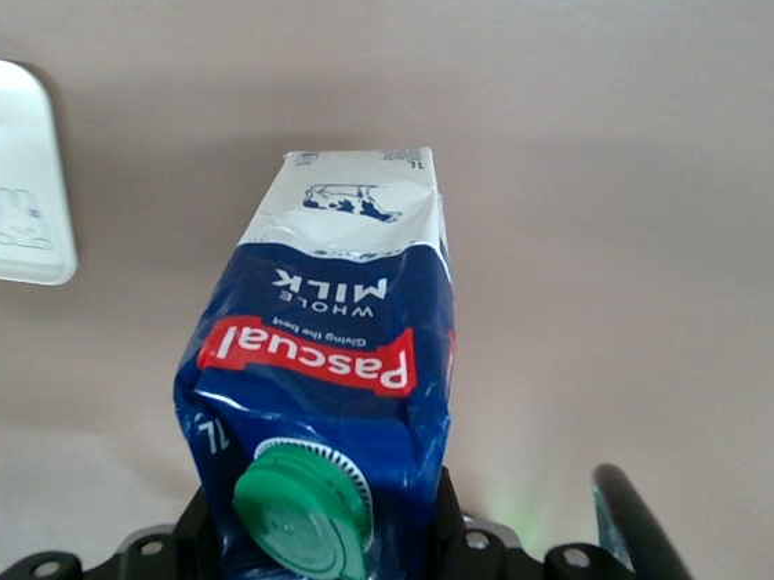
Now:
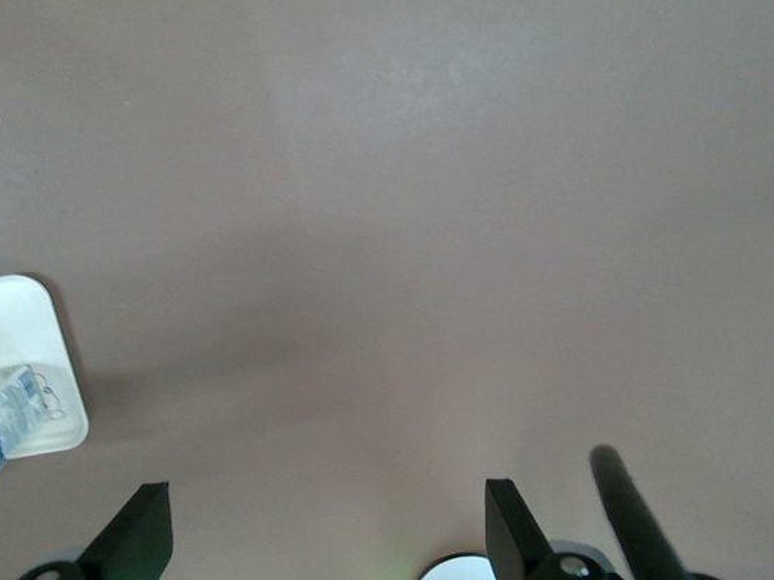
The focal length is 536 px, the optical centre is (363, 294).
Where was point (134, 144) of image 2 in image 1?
out of view
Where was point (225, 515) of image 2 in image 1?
hidden
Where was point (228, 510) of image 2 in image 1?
hidden
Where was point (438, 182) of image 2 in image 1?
[572, 84]
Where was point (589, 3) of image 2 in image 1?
out of view
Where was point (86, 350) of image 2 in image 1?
[84, 178]
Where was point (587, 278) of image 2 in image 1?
[713, 262]
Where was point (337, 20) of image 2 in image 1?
out of view
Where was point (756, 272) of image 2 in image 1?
out of view
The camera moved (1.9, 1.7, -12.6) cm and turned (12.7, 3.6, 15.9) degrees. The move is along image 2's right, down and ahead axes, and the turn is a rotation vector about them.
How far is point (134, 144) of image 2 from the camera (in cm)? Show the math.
In image 1: out of view, so can't triangulate
Depth ≈ 57.2 cm
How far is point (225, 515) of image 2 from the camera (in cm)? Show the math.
In image 1: hidden, so can't triangulate
Depth ≈ 69.9 cm
